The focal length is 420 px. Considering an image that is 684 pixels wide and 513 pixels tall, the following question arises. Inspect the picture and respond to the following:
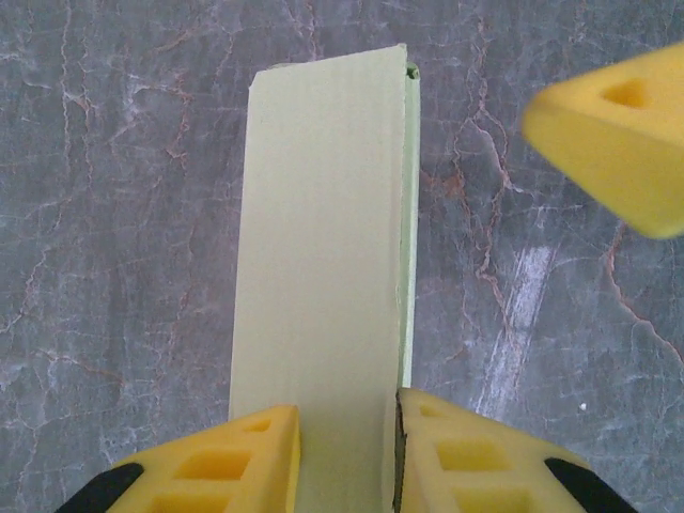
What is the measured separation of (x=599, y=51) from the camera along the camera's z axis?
221 mm

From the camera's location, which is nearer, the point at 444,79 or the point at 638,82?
the point at 638,82

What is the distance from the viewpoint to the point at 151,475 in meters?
0.062

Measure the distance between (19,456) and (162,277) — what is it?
0.330 feet

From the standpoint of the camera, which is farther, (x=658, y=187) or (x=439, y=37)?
(x=439, y=37)

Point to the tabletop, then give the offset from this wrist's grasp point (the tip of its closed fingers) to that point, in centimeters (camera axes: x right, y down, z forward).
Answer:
[107, 214], offset (-11.1, -5.5, 10.6)

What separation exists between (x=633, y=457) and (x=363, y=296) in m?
0.197

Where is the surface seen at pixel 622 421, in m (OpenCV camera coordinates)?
(0.139, 0.080, 0.202)

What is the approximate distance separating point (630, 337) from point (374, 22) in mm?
204

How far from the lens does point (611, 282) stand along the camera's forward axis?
0.209m

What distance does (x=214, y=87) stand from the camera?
8.20 inches

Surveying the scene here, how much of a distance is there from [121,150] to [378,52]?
0.157 m

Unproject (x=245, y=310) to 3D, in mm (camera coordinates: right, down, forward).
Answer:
(-22, 13, 100)

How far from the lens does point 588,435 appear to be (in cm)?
20.1

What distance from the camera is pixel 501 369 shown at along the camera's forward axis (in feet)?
0.663

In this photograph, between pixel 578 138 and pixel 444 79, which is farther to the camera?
pixel 444 79

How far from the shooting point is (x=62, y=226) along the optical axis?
7.78 inches

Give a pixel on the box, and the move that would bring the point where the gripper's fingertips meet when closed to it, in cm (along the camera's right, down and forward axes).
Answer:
(321,235), offset (-0.5, -4.0, 0.2)

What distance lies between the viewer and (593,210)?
21.3 centimetres
